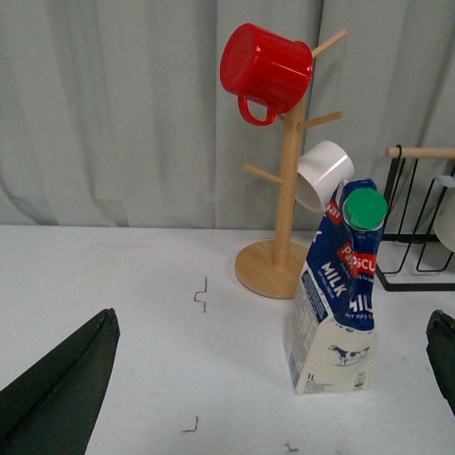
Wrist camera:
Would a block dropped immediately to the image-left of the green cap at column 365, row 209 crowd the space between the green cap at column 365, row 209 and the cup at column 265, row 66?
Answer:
Yes.
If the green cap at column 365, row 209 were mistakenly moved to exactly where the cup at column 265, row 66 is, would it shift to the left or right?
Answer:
Left.
